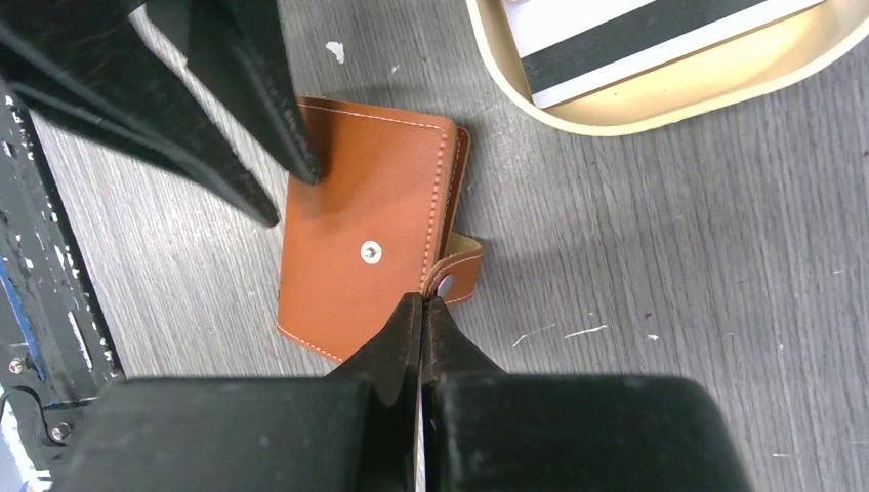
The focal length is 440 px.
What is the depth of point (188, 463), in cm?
3.0
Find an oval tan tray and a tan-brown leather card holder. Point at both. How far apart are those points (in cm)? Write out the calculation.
Oval tan tray: at (761, 62), depth ≈ 13.3 cm
Tan-brown leather card holder: at (375, 248), depth ≈ 16.7 cm
Offset across the image ≈ 13.4 cm
Depth offset = 16.7 − 13.3 = 3.4 cm
Distance = √(offset across the image² + depth offset²) = √(13.4² + 3.4²) = 13.8 cm
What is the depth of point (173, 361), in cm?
25.0
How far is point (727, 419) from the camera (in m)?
0.17
